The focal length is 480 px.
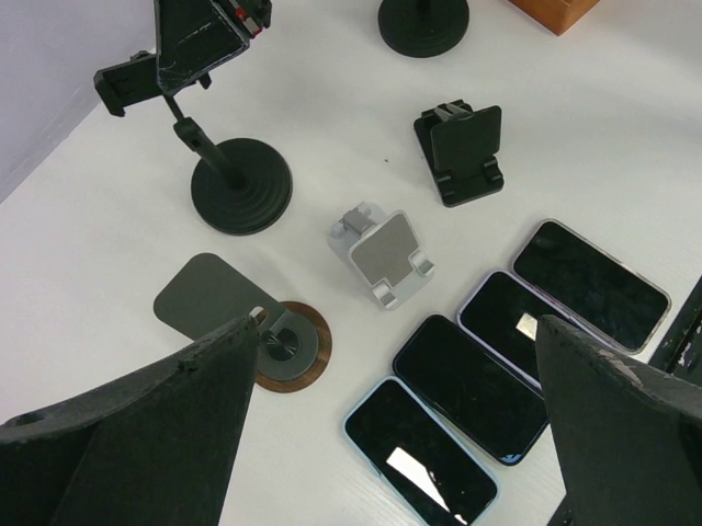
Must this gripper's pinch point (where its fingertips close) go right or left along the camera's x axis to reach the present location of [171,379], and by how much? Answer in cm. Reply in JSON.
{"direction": "left", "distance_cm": 4.9}

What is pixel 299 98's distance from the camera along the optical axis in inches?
23.04

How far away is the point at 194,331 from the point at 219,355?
305 mm

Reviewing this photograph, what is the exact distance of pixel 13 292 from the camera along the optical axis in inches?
22.81

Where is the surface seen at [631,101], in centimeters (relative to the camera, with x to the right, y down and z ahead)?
(31.7, -18.3, 50.3)

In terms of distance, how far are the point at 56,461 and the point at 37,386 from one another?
22.35 inches

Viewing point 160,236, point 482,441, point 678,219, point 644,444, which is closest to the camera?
point 644,444

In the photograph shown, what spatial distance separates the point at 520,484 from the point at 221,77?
57.6 cm

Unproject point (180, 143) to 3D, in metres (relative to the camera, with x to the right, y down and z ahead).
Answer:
(-0.204, -0.145, 0.597)

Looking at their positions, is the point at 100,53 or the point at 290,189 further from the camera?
the point at 100,53

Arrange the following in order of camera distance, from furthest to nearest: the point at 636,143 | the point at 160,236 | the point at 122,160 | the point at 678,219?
1. the point at 122,160
2. the point at 160,236
3. the point at 636,143
4. the point at 678,219

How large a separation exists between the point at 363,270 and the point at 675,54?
446mm

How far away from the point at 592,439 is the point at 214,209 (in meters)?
0.504

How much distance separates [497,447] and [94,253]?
1.600 ft

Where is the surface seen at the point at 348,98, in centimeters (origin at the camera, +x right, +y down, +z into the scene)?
(-0.2, -19.8, 57.3)

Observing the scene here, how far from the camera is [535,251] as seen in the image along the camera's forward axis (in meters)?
0.469

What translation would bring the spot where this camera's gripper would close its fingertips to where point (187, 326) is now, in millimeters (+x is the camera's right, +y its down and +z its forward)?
(-147, 33, 255)

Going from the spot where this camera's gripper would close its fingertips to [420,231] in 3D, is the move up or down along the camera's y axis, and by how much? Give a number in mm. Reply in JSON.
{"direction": "up", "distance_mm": 53}

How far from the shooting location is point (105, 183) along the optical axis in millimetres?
600

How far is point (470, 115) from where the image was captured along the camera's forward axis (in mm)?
424

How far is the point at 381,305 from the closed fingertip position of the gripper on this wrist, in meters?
0.346

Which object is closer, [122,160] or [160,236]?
[160,236]

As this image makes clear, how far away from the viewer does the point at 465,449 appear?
42.9 cm

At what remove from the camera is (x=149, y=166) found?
1.955 feet

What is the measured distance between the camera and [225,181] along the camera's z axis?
53.3cm

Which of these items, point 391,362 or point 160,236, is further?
point 160,236

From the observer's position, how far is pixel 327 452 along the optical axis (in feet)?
1.516
